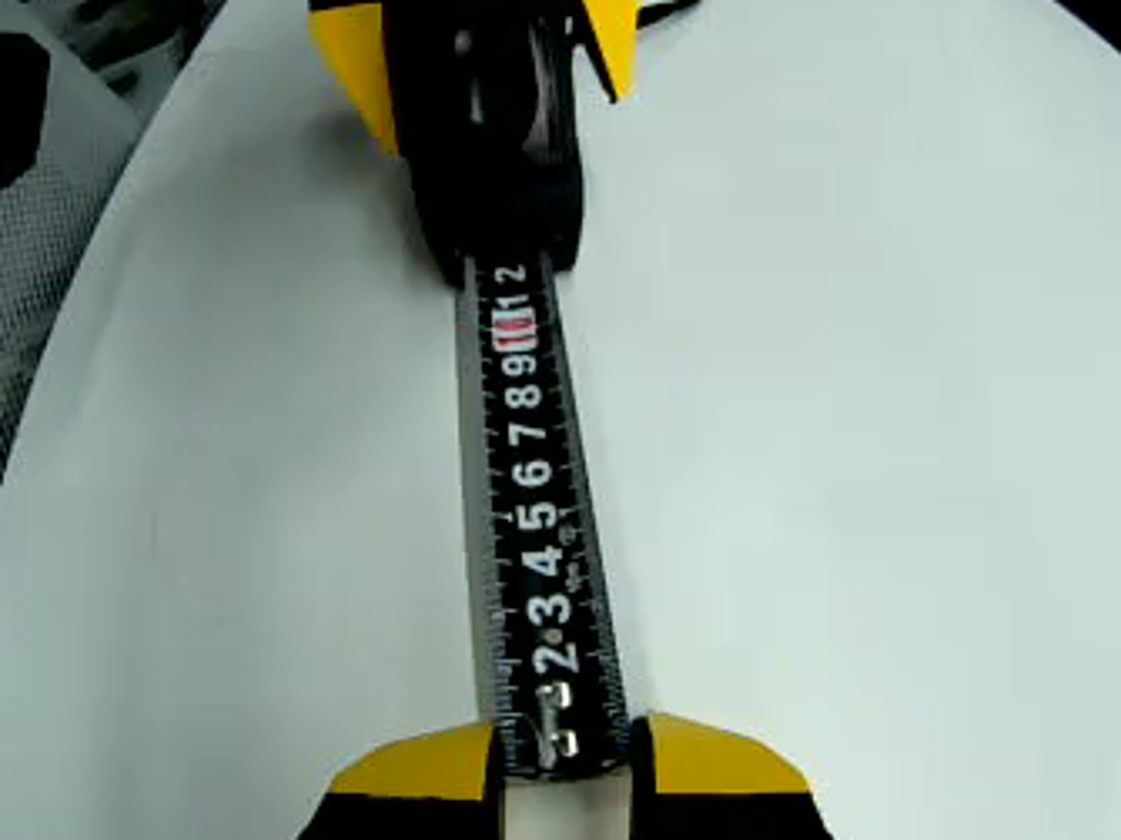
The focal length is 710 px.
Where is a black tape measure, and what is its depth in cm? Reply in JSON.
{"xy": [557, 707], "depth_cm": 11.8}
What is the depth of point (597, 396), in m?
0.176
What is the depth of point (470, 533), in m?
0.156
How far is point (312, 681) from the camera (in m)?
0.137
